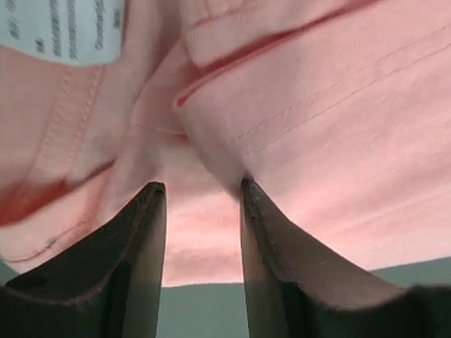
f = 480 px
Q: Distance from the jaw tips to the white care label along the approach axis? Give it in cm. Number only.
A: 1.0
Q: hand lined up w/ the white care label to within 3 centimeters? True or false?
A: false
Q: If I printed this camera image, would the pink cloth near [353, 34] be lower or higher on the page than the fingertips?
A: higher
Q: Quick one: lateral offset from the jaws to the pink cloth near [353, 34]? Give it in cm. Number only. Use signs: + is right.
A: 4.1
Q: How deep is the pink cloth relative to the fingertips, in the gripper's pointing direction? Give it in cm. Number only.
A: 2.2
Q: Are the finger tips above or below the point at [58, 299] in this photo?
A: above
